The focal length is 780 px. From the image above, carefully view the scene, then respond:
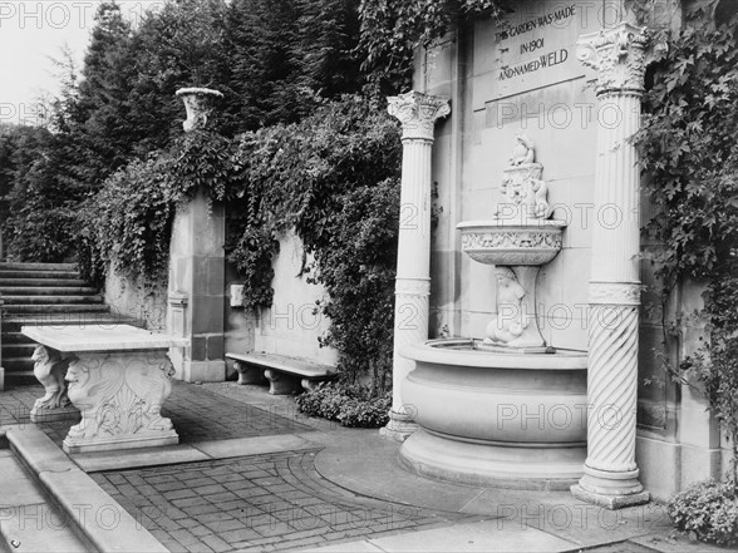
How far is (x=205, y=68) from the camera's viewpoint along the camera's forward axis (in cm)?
1525

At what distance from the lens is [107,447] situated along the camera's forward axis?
266 inches

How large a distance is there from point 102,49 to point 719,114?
59.4ft

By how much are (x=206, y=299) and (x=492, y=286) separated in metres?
5.24

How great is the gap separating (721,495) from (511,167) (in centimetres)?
329

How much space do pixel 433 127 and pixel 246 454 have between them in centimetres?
360

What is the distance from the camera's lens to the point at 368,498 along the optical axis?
5.44m

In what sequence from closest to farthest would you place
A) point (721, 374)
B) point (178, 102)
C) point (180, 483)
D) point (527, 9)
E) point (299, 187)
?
point (721, 374), point (180, 483), point (527, 9), point (299, 187), point (178, 102)

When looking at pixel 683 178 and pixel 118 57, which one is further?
pixel 118 57

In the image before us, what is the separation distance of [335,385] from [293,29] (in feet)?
24.7

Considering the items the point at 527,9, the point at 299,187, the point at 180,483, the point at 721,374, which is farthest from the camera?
the point at 299,187

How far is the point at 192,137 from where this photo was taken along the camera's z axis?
36.0ft

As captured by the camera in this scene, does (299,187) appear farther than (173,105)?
No

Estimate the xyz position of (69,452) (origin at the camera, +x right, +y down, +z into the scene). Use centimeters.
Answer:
(-254, 149, 662)

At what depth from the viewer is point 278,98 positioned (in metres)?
13.4

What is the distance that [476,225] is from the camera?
247 inches

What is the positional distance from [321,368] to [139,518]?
14.7ft

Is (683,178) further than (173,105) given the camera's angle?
No

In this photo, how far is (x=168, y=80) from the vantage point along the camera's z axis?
16860 millimetres

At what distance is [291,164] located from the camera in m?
10.0

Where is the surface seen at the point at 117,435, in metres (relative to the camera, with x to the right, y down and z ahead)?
(-2.22, 1.41, 6.88)

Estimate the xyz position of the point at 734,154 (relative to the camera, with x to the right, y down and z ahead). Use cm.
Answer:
(230, -77, 490)

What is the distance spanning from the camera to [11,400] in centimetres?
938
